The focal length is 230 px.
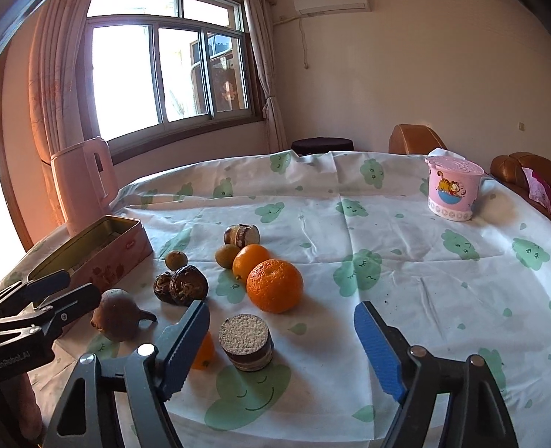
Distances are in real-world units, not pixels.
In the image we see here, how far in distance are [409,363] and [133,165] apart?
1483mm

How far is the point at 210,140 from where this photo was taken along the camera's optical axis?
5.538 feet

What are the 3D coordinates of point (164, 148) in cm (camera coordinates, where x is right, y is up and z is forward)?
(-73.9, 51.6, 133.0)

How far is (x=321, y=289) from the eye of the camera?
193mm

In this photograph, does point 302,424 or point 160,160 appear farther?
point 160,160

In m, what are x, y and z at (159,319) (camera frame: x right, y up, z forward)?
(-0.109, -0.086, 0.179)

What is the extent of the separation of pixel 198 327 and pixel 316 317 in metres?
0.10

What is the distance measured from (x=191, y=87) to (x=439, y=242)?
1.94 meters

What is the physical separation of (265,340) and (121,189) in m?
0.58

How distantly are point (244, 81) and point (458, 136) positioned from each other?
7.388 ft

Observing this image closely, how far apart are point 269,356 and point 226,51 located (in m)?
2.46

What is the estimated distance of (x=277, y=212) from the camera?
1.132 feet

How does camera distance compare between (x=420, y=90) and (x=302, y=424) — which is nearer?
(x=302, y=424)

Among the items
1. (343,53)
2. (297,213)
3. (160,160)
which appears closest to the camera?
(297,213)

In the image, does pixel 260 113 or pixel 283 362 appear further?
pixel 260 113

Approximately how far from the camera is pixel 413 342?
0.419 feet

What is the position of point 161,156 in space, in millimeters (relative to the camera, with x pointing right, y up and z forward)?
(-750, 459, 1321)

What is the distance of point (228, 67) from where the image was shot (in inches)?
71.65

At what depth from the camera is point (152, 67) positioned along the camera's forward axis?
1131 mm

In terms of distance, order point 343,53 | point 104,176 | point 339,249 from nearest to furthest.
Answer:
point 339,249, point 104,176, point 343,53

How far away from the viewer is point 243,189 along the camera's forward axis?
0.42 metres

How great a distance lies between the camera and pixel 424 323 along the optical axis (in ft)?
0.46

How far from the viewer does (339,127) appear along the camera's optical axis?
2.23 meters
